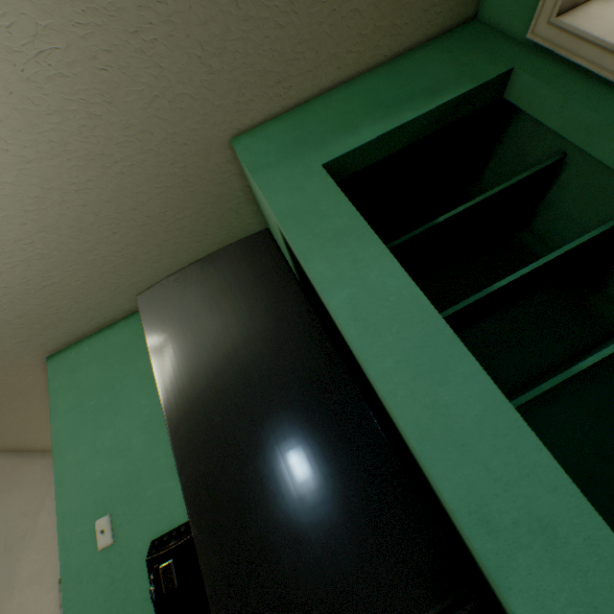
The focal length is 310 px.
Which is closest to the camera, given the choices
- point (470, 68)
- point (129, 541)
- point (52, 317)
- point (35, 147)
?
point (35, 147)

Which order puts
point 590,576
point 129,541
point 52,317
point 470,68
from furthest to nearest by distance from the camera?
point 52,317, point 129,541, point 470,68, point 590,576

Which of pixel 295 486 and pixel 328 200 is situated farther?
pixel 328 200

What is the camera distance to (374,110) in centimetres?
131

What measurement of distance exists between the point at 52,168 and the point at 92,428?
135 cm

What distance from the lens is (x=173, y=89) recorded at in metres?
1.15

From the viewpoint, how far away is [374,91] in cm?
136

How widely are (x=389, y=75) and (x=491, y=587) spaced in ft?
5.99

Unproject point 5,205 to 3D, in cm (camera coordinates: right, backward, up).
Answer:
(-119, -121, 40)

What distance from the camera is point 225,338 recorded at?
1.05 meters

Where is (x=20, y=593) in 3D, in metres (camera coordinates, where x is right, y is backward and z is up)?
(-2.16, -2.31, -2.16)

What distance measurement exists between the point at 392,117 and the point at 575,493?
135 cm

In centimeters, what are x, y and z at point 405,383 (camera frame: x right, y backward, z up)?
(26, -83, -21)

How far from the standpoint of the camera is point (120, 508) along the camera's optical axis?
1521 millimetres

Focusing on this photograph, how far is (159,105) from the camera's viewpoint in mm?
1169

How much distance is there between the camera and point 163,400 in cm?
101

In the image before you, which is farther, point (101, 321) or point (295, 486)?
point (101, 321)

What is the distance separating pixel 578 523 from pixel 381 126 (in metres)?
1.37

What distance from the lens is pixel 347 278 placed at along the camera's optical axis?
99 cm

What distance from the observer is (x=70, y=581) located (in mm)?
1426

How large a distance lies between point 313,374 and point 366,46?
141 centimetres

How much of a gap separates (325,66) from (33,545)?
4.00 meters

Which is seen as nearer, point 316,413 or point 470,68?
point 316,413
